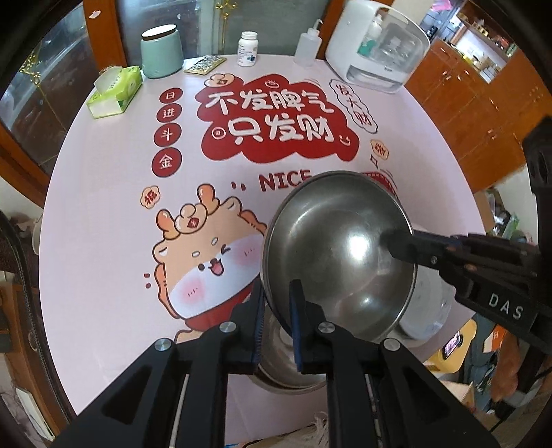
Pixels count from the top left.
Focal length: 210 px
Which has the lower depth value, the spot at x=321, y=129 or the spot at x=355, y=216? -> spot at x=355, y=216
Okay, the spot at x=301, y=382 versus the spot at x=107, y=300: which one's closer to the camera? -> spot at x=301, y=382
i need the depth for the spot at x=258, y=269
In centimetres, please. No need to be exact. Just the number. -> 29
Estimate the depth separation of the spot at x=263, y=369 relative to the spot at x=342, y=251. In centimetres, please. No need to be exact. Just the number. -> 5
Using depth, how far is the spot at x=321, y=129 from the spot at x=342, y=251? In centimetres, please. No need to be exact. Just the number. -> 34
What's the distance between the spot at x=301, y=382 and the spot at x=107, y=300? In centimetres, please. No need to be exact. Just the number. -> 29
